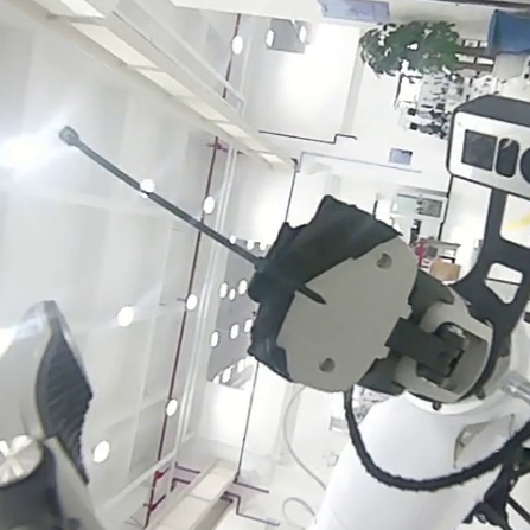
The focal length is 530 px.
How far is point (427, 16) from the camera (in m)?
5.279
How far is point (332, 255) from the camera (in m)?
0.168
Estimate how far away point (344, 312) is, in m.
0.173
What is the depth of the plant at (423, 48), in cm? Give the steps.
True size ≈ 108.0 cm
Edges: (361, 48), (463, 48)
Apparent size = 463 - 361 = 102 px
Depth = focal length * true size / apparent size = 530 * 108.0 / 102 = 561.2 cm
